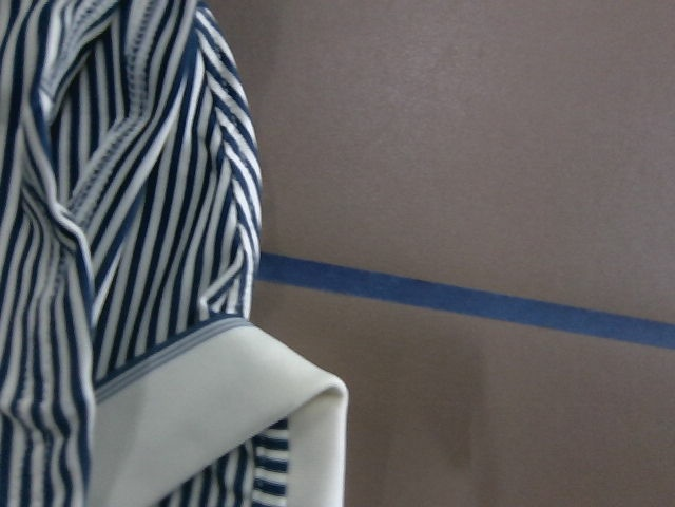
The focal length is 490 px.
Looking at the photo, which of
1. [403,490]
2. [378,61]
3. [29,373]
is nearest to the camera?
[29,373]

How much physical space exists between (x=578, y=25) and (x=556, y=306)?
4.97 inches

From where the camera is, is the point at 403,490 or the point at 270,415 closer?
the point at 270,415

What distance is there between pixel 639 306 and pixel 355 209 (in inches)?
5.00

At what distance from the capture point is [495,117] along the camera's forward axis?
20.4 centimetres

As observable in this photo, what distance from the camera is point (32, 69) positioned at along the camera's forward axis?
163 millimetres

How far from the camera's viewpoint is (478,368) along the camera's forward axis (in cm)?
18.9

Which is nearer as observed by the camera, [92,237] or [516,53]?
[92,237]

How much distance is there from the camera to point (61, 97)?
16.6cm

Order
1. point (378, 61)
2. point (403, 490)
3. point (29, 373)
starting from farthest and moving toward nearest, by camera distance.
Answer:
point (378, 61) → point (403, 490) → point (29, 373)

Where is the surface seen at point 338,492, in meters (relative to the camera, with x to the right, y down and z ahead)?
(0.000, 0.081, 0.164)

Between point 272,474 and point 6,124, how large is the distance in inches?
5.72

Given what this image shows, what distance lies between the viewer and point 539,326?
195 millimetres

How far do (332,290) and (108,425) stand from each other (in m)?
0.09

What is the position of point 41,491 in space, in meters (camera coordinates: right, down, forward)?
(-0.089, 0.071, 0.144)

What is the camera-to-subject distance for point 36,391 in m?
0.15

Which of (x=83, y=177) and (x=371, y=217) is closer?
(x=83, y=177)

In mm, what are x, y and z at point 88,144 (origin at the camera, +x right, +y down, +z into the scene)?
(-85, -37, 166)

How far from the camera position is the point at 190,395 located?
0.15 m

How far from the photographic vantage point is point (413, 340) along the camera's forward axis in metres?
0.19

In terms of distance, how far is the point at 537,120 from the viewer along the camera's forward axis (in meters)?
0.21

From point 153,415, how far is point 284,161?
9.9 centimetres

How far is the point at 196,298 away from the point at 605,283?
16.4 centimetres
